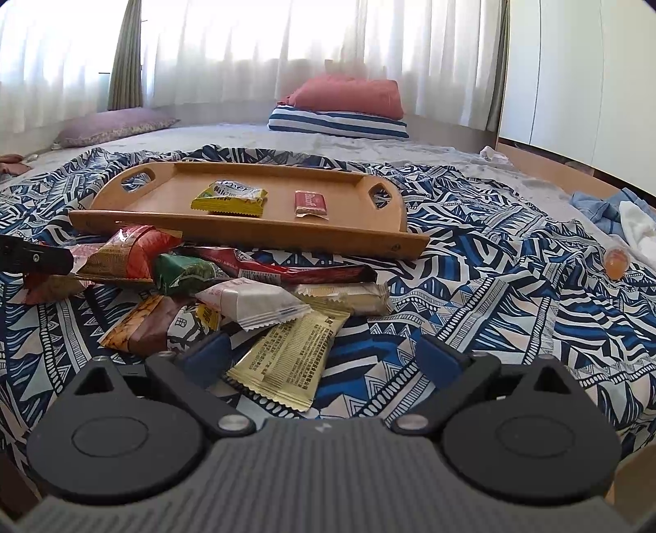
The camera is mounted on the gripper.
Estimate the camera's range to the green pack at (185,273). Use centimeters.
17.3 cm

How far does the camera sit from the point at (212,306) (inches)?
6.3 in

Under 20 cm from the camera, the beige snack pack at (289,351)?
Yes

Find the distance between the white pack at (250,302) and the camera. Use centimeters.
15.9 cm

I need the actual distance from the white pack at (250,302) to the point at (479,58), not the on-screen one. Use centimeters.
195.5 cm

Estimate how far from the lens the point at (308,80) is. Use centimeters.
137.2 cm

